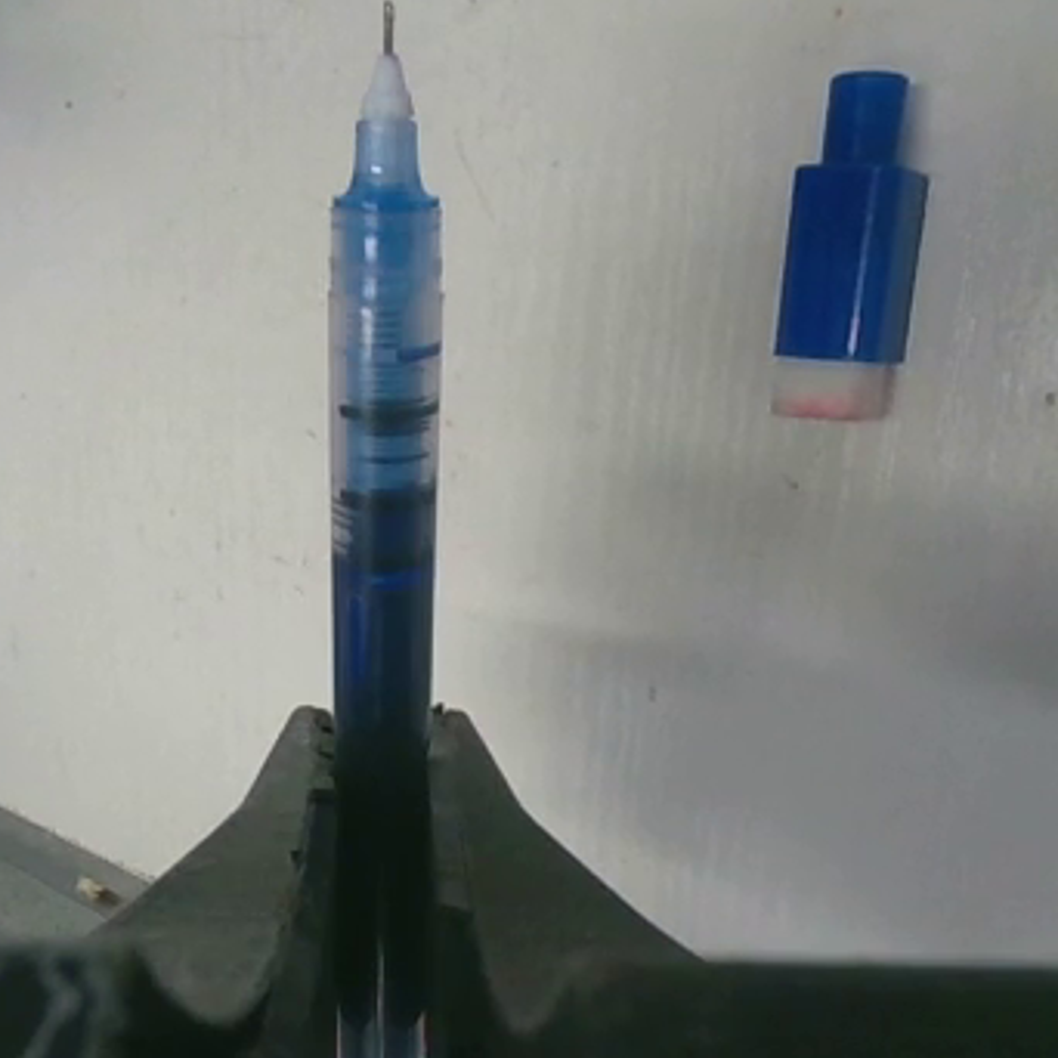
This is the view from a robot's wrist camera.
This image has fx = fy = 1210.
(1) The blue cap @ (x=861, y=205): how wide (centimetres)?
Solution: Roughly 1.5 centimetres.
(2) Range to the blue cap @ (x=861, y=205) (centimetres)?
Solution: Roughly 13.9 centimetres.
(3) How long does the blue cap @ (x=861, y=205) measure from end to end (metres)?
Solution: Roughly 0.033 metres.
